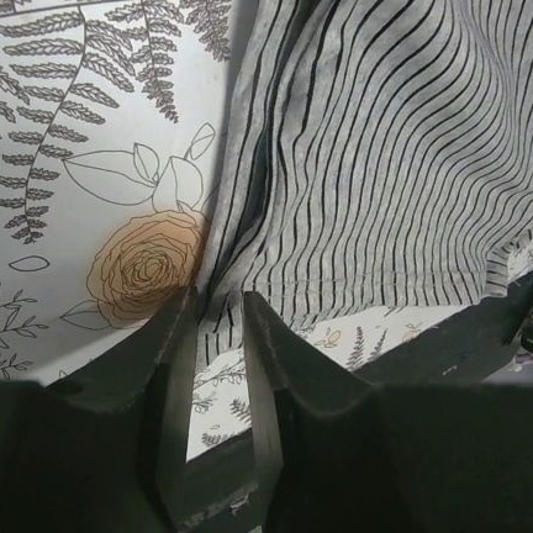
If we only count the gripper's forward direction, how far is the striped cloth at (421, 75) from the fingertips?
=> About 0.043 m.
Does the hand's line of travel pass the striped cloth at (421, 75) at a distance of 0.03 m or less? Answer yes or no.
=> No.
